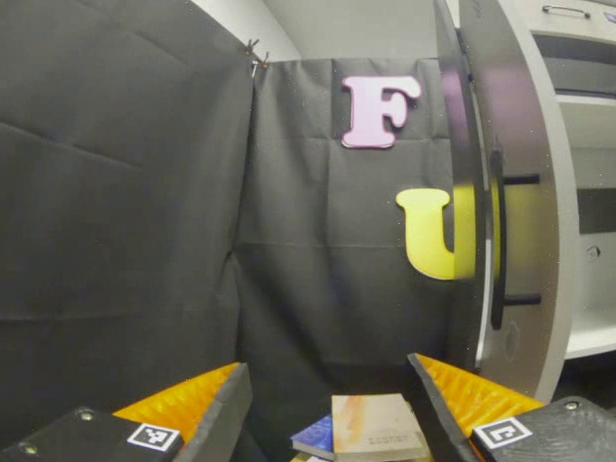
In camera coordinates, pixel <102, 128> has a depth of 23.6 inches.
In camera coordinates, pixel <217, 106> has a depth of 39.9 inches.
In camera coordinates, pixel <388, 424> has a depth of 23.5 inches.
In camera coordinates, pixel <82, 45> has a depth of 19.2 inches.
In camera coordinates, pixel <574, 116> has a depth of 14.8 inches.
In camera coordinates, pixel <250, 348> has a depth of 41.0 inches.
